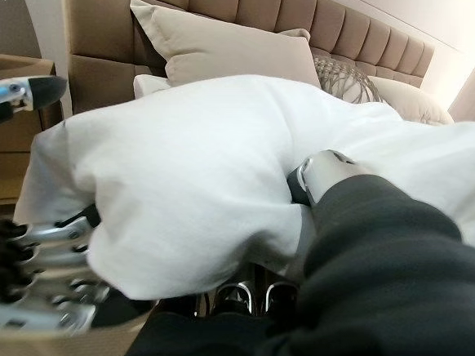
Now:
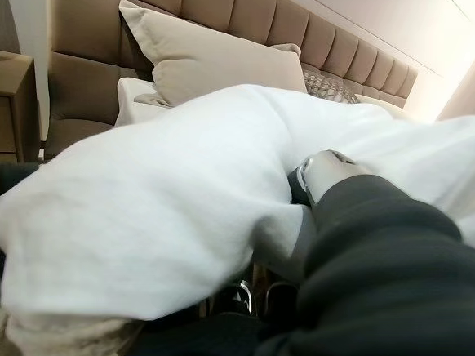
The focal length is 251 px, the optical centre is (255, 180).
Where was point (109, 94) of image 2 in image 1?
[126, 92]
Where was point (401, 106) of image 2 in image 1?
[418, 86]
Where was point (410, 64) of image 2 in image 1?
[426, 40]
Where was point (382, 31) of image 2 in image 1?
[395, 8]
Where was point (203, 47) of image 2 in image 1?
[212, 39]
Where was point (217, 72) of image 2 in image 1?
[227, 63]
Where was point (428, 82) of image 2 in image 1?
[446, 58]
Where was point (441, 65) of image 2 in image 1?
[459, 40]
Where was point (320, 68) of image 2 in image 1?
[330, 51]
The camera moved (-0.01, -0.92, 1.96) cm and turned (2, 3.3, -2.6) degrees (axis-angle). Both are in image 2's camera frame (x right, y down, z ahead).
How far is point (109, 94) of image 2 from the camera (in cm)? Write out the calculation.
In image 1: (126, 92)
Lens distortion: small
Without the rotation = (126, 92) rotated by (-2, -3.3, 2.6) degrees = (113, 93)
Disparity in x = 113 - 109 = 4 px, too small to triangulate
Depth by eye ≈ 79.4 cm
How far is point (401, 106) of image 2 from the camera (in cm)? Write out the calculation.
In image 1: (418, 86)
Lens distortion: small
Without the rotation = (418, 86) rotated by (-2, -3.3, 2.6) degrees = (400, 106)
Disparity in x = 400 - 401 = -1 px, too small to triangulate
Depth by eye ≈ 170.2 cm
